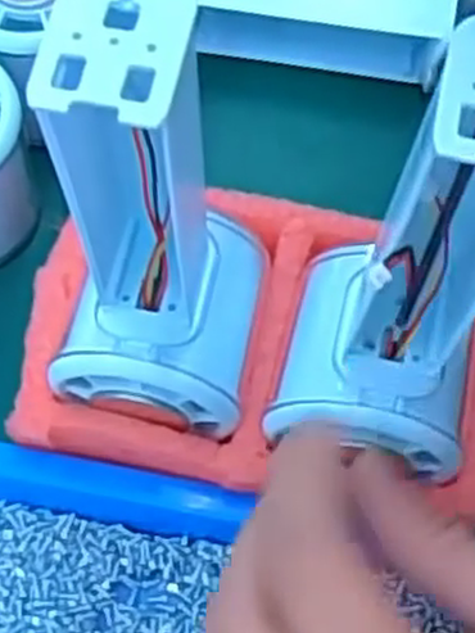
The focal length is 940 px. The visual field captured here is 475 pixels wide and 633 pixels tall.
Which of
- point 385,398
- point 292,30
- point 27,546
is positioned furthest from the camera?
point 292,30

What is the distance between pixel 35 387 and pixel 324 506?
0.402 feet

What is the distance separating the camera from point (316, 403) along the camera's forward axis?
25.1cm

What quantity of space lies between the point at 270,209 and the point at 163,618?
13.2 centimetres

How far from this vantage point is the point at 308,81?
15.00 inches

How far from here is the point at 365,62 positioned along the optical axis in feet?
1.226

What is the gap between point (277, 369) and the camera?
10.96 inches

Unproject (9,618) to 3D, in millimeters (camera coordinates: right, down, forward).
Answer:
(-69, 92, 275)

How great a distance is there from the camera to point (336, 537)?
0.172 metres

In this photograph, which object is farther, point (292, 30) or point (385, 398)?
point (292, 30)

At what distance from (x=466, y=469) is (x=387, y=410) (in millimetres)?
39

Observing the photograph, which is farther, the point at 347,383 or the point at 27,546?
the point at 27,546

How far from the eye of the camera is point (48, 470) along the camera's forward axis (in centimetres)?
27.8

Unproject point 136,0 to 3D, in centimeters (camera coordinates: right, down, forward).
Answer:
(-1.8, -5.7, 17.7)

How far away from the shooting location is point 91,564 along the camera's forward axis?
0.930 ft

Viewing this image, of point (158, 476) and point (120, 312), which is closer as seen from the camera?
point (120, 312)

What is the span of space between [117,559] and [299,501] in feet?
0.405

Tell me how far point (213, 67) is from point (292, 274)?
125mm

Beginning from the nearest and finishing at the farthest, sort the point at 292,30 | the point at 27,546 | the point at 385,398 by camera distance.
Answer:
the point at 385,398 < the point at 27,546 < the point at 292,30

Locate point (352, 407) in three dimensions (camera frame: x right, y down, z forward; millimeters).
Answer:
(30, 24, 248)

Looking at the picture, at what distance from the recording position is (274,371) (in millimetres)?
278

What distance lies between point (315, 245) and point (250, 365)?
46mm

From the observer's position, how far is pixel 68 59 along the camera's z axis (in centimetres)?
17.3
